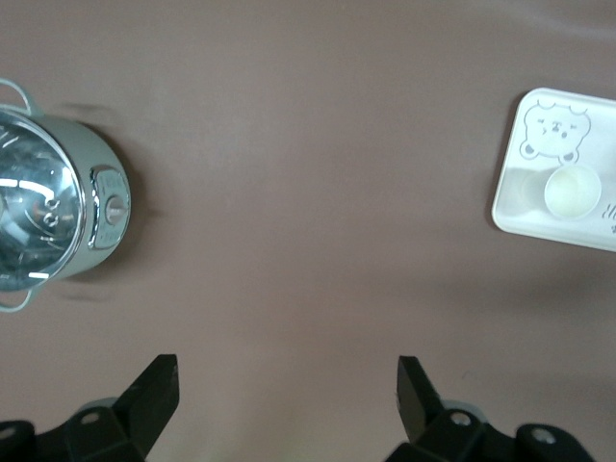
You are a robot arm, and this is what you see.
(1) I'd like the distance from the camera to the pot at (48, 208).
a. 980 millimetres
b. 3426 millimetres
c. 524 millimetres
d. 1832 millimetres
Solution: c.
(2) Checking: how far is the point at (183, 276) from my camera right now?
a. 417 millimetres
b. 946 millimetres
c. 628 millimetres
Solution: c.
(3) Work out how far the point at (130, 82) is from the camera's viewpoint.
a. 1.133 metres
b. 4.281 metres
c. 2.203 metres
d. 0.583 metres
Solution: d.
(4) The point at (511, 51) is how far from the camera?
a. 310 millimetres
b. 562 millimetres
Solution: b.
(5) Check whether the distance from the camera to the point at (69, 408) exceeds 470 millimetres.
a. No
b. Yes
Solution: b.
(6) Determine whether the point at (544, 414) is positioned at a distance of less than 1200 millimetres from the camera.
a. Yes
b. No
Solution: a.
